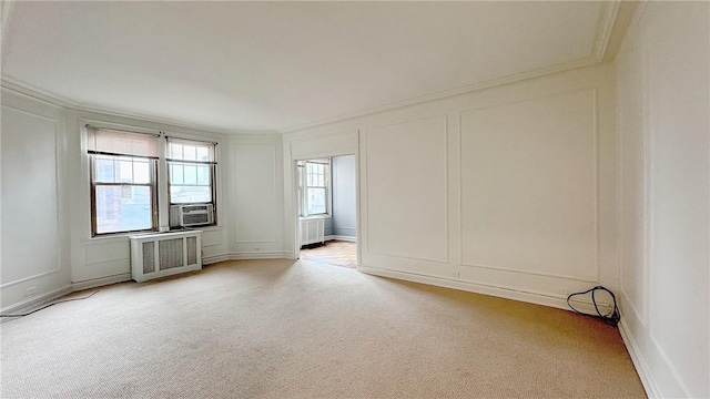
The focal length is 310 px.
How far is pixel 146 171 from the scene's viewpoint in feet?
17.1

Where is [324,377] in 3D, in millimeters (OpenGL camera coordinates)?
(-214, -1249, -2203)

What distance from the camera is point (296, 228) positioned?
620 cm

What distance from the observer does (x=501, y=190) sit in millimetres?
3734

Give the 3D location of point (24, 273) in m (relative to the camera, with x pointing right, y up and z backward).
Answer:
(-3.92, -0.88, -3.73)

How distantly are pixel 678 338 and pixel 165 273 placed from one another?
583cm

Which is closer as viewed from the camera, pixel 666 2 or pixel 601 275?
pixel 666 2

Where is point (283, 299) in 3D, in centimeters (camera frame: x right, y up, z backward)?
(-87, -122, -382)

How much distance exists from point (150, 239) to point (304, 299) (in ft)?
9.36

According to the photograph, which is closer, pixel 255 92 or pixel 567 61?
pixel 567 61

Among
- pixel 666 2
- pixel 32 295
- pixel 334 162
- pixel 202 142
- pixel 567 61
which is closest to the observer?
pixel 666 2

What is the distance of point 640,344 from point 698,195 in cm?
142

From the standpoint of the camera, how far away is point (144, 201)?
517 centimetres

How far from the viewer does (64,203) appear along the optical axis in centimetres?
430

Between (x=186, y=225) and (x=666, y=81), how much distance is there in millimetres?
6269

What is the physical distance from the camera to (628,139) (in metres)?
2.67

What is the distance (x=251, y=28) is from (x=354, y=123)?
276cm

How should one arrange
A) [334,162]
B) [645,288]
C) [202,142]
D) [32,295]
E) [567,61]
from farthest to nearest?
[334,162], [202,142], [32,295], [567,61], [645,288]

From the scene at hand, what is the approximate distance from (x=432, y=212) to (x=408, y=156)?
2.82 ft

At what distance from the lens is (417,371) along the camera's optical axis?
7.39 feet

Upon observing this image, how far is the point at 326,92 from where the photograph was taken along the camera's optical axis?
3.99m

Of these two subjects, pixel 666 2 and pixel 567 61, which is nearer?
pixel 666 2

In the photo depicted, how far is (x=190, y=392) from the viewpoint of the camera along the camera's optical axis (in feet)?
6.73
